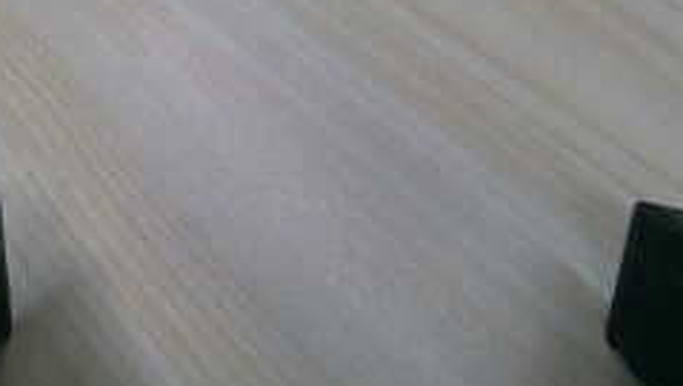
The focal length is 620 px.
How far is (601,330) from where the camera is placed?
0.104 m

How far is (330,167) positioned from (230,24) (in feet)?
0.121

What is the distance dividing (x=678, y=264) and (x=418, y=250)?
0.039 m

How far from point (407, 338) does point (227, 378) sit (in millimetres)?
28

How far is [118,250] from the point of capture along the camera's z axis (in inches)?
3.86

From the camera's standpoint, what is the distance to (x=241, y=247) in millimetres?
101

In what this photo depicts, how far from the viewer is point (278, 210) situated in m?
0.105

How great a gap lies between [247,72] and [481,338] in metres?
0.062

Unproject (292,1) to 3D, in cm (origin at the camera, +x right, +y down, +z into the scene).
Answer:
(-1.0, -3.9, 12.5)

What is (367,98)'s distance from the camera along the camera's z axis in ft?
0.384

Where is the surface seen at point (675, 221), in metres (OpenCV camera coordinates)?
(0.037, 0.003, 0.077)

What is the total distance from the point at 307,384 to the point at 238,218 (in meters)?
0.029

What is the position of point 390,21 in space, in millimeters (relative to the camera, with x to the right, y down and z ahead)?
(9, -34, 126)

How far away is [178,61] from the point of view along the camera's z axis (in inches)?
4.55

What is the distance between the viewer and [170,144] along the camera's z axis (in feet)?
0.353

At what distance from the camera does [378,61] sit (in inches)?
4.77

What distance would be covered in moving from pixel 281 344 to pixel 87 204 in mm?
40

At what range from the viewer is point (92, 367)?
90 millimetres
